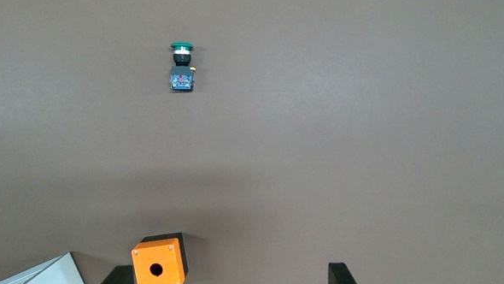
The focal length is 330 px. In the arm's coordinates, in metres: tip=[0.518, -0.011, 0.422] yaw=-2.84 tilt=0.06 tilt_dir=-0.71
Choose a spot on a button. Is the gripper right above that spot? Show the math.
Button: pixel (181, 72)
Where the gripper would land: (252, 167)
Error right in the image ≈ -0.117 m
Error up in the image ≈ 0.164 m
Image right, in the arm's axes = (cos(yaw), sin(yaw)) = (cos(-2.84), sin(-2.84)) = (-0.955, -0.297)
Image up, in the arm's axes = (-sin(yaw), cos(yaw)) = (0.297, -0.955)
Move = error right × image right + error up × image up = -0.117 × (-0.955, -0.297) + 0.164 × (0.297, -0.955) = (0.160, -0.122) m
New position = tip + move = (0.518, -0.011) + (0.160, -0.122) = (0.678, -0.133) m
Length of the move = √(0.160² + (-0.122)²) = 0.201 m
Lined up (within 0.02 m)? 0.201 ≥ 0.02, so no
